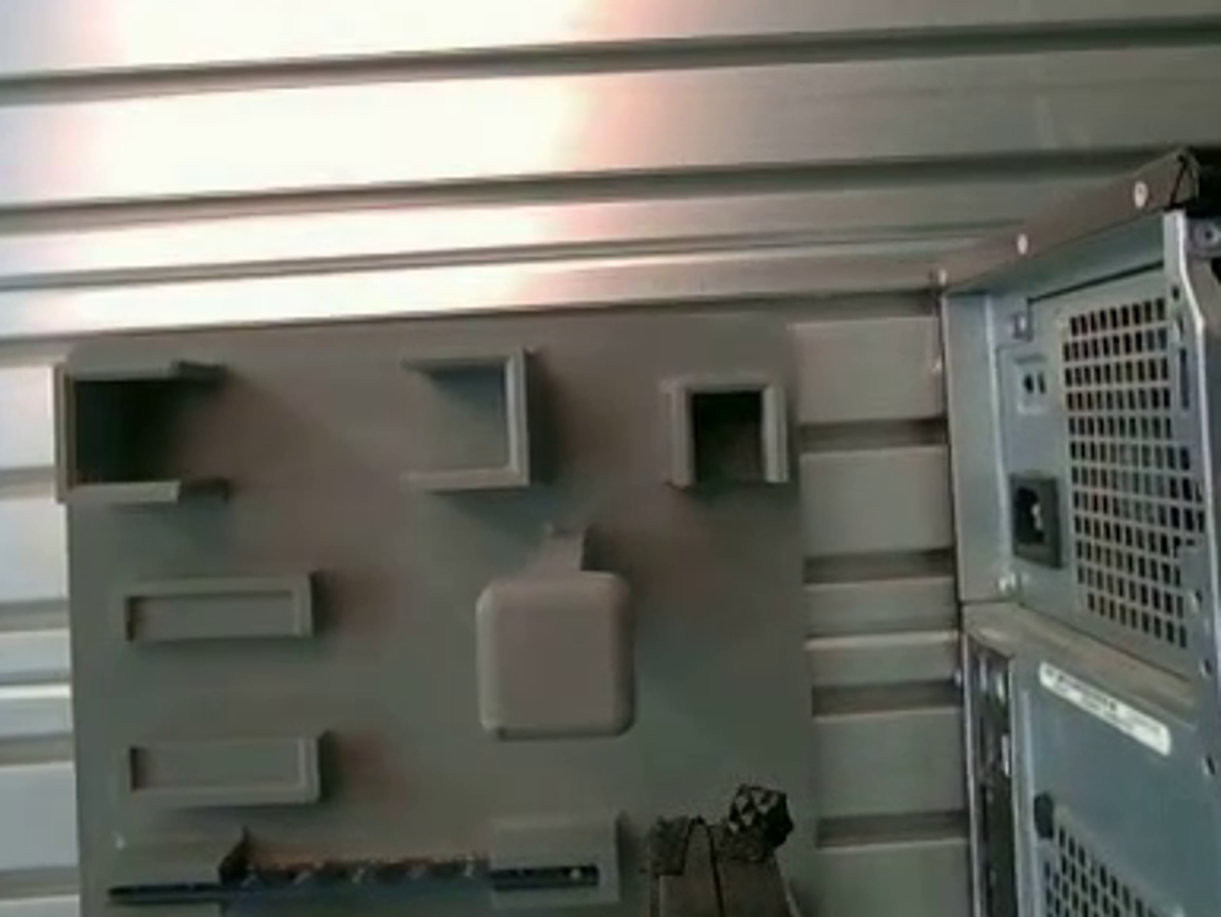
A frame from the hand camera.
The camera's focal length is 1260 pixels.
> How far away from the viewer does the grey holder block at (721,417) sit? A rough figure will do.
36 centimeters
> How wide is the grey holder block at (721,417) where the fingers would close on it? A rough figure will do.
3 centimeters
